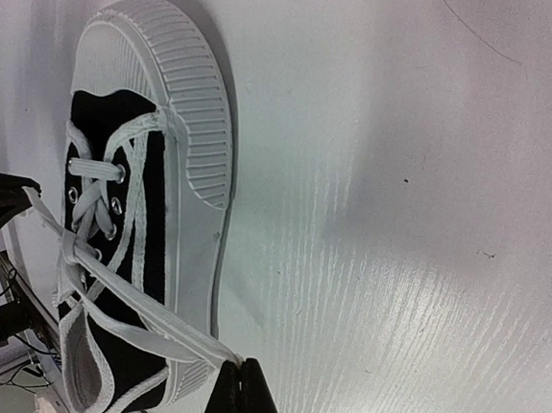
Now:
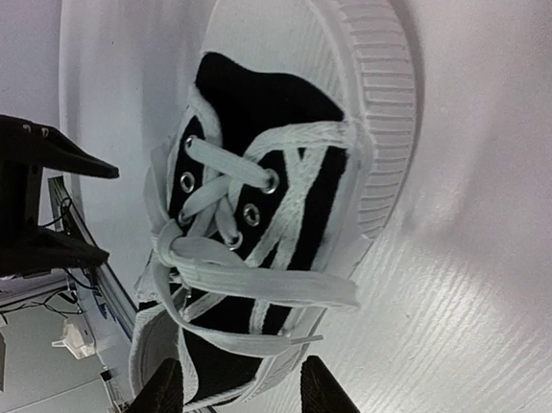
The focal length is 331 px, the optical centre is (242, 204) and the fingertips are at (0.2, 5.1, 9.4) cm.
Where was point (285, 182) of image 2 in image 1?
[128, 169]
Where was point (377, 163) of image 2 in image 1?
[191, 137]
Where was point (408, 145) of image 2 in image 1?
[224, 120]
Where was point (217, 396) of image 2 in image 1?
[136, 387]
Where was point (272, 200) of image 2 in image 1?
[124, 187]
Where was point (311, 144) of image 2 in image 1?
[136, 134]
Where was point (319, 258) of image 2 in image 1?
[168, 226]
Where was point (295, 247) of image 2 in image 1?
[146, 220]
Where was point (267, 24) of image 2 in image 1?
[103, 58]
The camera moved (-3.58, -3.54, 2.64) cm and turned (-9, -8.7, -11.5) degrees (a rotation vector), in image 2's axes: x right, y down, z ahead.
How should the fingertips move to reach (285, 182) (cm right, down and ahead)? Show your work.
Match in image 1: (128, 169)
Lens distortion: small
With the camera's turn undone = (128, 169) rotated by (9, 8.7, 11.5) degrees = (193, 100)
Disparity in x = 193 - 285 = -92 px
Pixels from centre = 193 - 242 = -49 px
Depth = (focal length * move right - pixels from centre * move ahead) / disparity = (331 * (-3.58) - (-49) * 2.64) / (-92) = (-1184.98 - (-129.36)) / (-92) = -1055.62 / (-92) = 11.5 cm
Right of the camera = (x - centre x) * depth / focal length = (285 - 242) * 11.5 / 331 = 1.5 cm
Down from the camera = (y - centre y) * depth / focal length = (182 - 204) * 11.5 / 331 = -0.8 cm
Offset = (right, down, depth) - fingertips = (1.5, -0.8, 11.5) - (0.2, 5.1, 9.4) = (1.3, -5.9, 2.1) cm
Is that point where the fingertips would close? no
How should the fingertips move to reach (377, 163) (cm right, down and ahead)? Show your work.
Match in image 1: (191, 137)
Lens distortion: small
With the camera's turn undone = (191, 137) rotated by (9, 8.7, 11.5) degrees = (260, 78)
Disparity in x = 260 - 377 = -117 px
Pixels from centre = 260 - 242 = 18 px
Depth = (focal length * move right - pixels from centre * move ahead) / disparity = (331 * (-3.58) - 18 * 2.64) / (-117) = (-1184.98 - 47.52) / (-117) = -1232.5 / (-117) = 10.5 cm
Right of the camera ≈ 4.6 cm
Down from the camera ≈ -1.4 cm
Offset = (right, down, depth) - fingertips = (4.6, -1.4, 10.5) - (0.2, 5.1, 9.4) = (4.4, -6.5, 1.1) cm
Is that point where the fingertips would close? no
